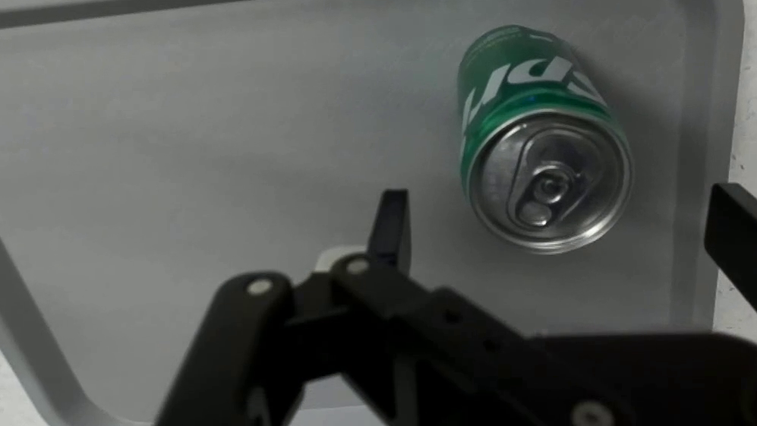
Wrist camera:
**Jaw opening for the can at (x=545, y=155)?**
~5.2 cm.

**Figure out whether the tray at (x=208, y=100) or the can at (x=545, y=155) is nearer the camera.**
The can.

